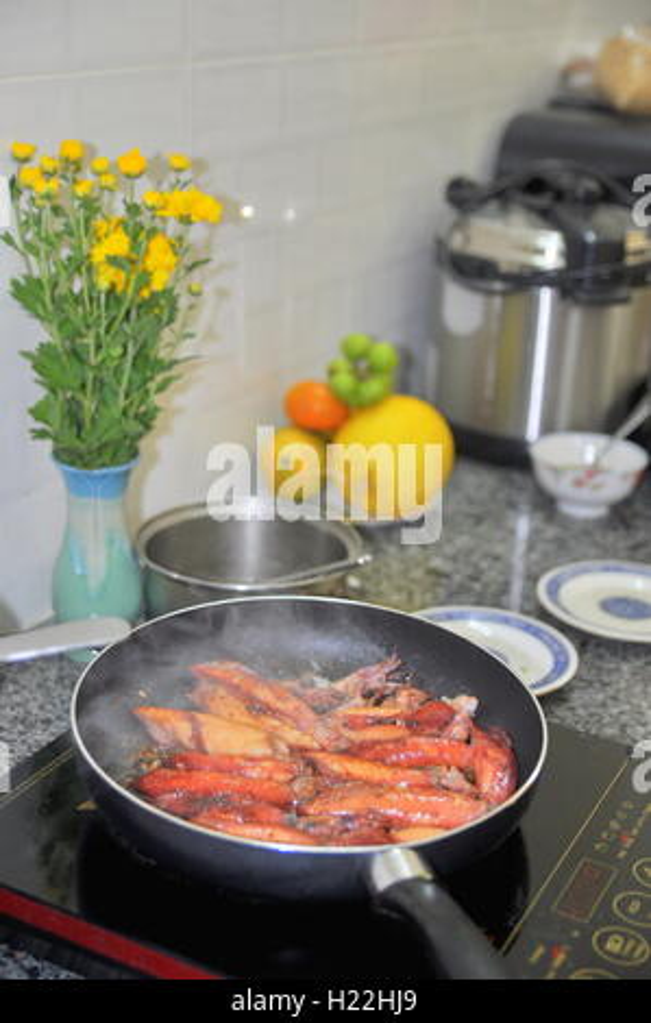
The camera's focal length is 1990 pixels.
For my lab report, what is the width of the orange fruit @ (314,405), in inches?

About 2.3 inches.

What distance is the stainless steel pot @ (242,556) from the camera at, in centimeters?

About 166.5 centimeters.

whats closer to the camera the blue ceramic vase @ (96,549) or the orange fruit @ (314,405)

The blue ceramic vase.

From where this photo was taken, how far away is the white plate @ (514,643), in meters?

About 1.591 meters.

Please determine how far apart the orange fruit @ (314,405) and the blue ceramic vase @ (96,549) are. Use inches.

About 13.7 inches.

